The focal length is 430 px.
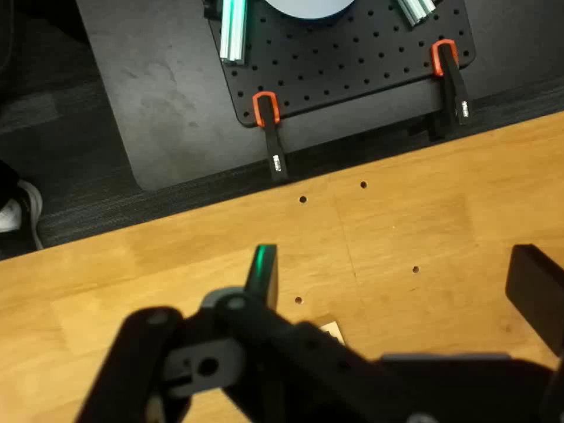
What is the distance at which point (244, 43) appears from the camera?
541mm

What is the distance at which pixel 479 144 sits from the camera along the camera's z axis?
1.792 feet

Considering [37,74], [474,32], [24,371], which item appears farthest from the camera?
[37,74]

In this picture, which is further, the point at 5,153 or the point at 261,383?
the point at 5,153

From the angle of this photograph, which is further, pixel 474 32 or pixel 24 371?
pixel 24 371

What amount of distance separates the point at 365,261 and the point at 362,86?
226 millimetres

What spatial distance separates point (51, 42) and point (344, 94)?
46.89 inches

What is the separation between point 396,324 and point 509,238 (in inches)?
7.35

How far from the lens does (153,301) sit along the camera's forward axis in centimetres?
58.2

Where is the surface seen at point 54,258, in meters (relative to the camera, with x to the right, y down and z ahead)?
(-0.296, 0.062, 0.592)

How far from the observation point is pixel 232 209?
572mm

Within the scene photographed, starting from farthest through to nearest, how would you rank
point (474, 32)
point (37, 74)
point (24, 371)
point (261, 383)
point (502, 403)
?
point (37, 74) → point (24, 371) → point (474, 32) → point (261, 383) → point (502, 403)

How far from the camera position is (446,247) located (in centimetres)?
55.4

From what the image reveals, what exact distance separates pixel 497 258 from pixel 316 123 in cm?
29.8

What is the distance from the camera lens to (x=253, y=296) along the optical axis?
0.394ft

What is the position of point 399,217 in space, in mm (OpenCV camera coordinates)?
(154, 7, 557)

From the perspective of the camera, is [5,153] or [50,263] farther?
[5,153]

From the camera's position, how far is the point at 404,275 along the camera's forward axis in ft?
1.834

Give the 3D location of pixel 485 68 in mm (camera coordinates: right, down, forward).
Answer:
(269, -190, 551)

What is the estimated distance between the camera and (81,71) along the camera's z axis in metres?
1.371

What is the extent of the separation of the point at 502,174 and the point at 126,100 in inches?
19.58

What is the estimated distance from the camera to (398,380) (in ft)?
0.247

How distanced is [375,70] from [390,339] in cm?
35.2
